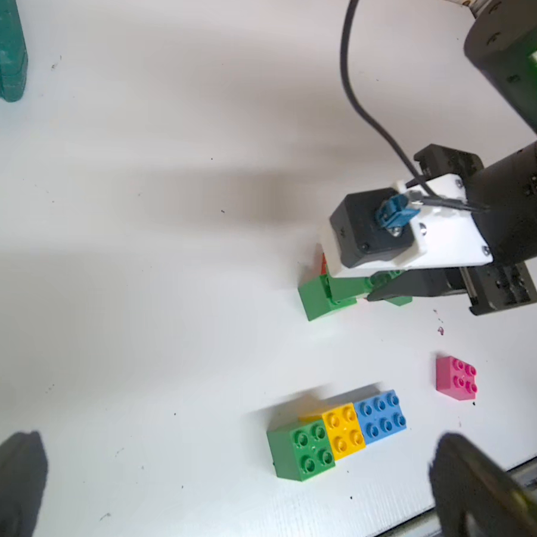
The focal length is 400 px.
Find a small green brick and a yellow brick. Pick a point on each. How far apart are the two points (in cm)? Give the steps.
Small green brick: pixel (301, 448), depth ≈ 28.9 cm
Yellow brick: pixel (341, 421), depth ≈ 30.4 cm
Difference across the image ≈ 3.5 cm
Depth difference = 30.4 − 28.9 = 1.5 cm
Straight-line distance = √(difference across the image² + depth difference²) = √(3.5² + 1.5²) = 3.8 cm
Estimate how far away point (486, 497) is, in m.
0.075
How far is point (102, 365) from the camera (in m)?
0.294
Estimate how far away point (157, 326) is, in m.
0.319
